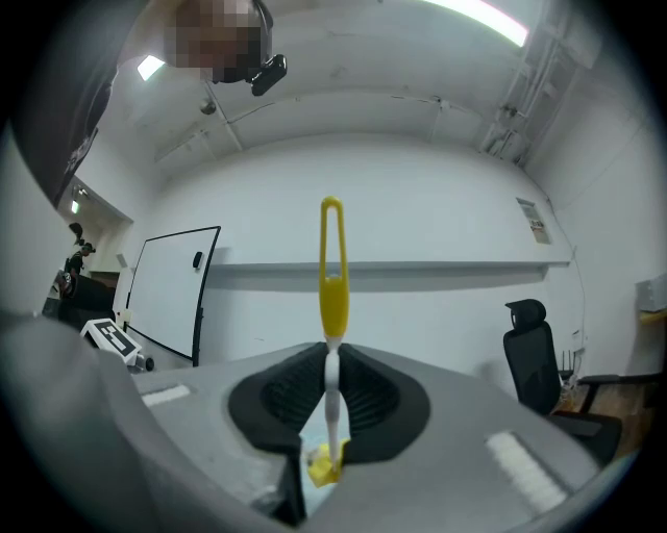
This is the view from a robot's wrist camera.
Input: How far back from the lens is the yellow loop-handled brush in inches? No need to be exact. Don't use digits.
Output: thirty-eight inches
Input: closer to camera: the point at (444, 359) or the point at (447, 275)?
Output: the point at (444, 359)
